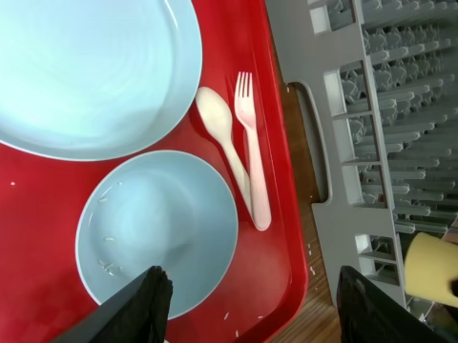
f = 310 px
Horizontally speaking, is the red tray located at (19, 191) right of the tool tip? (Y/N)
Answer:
N
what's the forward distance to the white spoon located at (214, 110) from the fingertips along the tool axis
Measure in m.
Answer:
0.211 m more.
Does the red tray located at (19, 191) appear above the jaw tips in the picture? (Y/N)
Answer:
Y.
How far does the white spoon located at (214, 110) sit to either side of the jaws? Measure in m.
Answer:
0.037 m to the left, more or less.
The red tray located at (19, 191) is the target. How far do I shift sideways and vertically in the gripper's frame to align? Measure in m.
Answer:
Go 0.152 m to the left and 0.027 m down.
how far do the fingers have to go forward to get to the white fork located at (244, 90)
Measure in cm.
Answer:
Estimated 24.7 cm.
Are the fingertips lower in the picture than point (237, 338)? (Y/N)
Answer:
N.
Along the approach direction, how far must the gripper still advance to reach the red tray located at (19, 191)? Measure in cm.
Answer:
10.2 cm or so.
